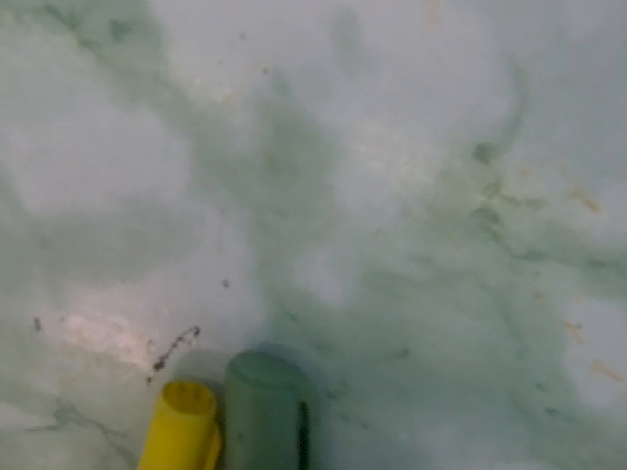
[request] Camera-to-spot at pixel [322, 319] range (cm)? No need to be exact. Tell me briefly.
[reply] I'd estimate 9 cm.
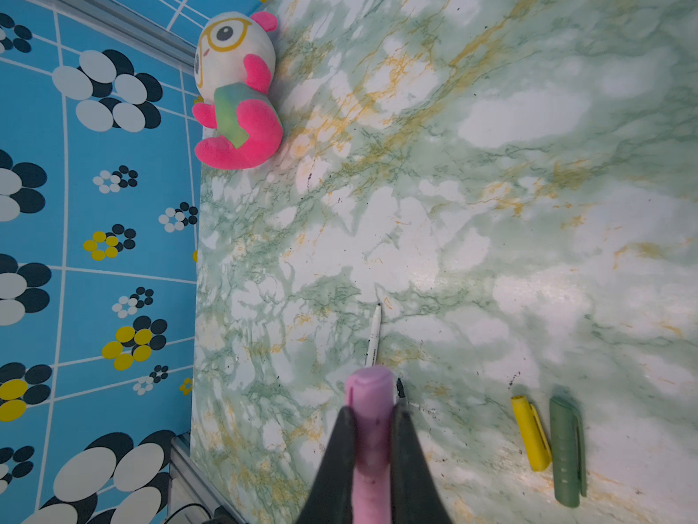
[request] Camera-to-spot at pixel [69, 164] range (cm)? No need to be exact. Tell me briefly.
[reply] I'd estimate 50 cm.
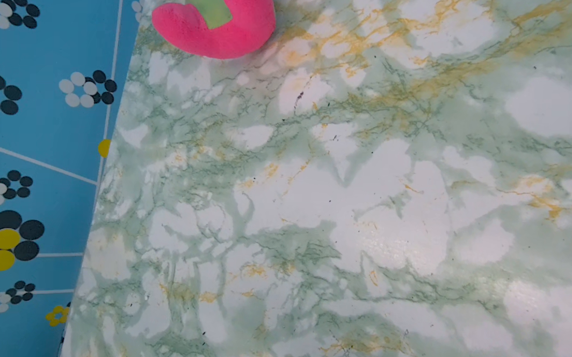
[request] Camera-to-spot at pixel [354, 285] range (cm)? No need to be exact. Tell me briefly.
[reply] I'd estimate 28 cm.
